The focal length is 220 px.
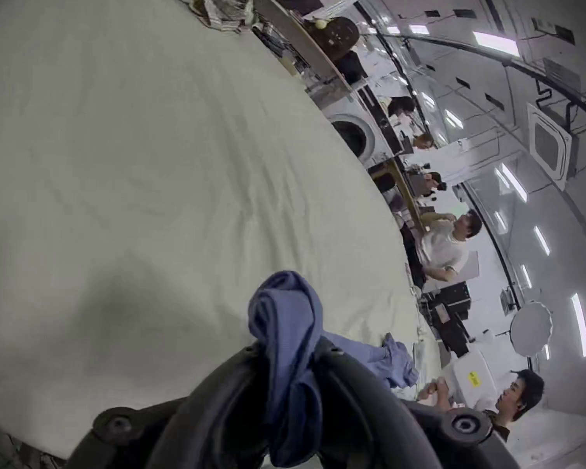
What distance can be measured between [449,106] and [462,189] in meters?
3.053

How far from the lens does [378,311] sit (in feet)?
1.733

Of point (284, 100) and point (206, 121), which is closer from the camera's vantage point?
point (206, 121)

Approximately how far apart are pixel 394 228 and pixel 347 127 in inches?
28.70

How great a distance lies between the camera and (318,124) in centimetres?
71.9

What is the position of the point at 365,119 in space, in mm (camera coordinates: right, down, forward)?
(472, -745, 1266)

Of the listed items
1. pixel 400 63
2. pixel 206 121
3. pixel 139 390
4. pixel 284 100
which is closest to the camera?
pixel 139 390

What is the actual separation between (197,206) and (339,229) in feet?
1.107

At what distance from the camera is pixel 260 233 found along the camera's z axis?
0.267 metres

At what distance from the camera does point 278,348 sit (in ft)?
0.268

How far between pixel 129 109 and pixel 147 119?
0.024m

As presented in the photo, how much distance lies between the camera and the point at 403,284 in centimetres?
90.5

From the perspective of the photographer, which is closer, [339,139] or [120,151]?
[120,151]

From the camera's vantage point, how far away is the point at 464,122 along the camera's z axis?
5.096 metres

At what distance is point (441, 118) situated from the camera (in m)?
5.837

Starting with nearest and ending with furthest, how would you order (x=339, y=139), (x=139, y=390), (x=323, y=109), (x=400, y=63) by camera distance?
1. (x=139, y=390)
2. (x=339, y=139)
3. (x=323, y=109)
4. (x=400, y=63)

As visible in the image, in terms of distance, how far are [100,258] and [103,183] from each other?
6.1cm

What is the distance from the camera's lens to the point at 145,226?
155 millimetres

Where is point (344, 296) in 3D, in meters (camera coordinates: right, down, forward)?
(0.098, 0.115, 0.397)

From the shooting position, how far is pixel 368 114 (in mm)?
1233

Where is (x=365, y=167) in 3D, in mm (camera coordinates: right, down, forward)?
(549, -504, 1568)

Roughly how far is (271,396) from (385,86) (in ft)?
27.080
